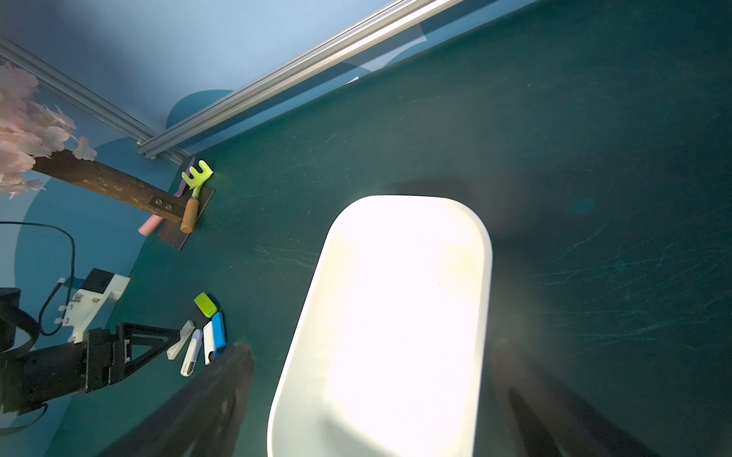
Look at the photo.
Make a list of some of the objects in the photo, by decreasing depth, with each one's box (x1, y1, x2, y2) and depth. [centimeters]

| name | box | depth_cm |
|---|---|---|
| green block | [194, 292, 218, 318] | 42.9 |
| white plastic tray | [267, 196, 492, 457] | 26.5 |

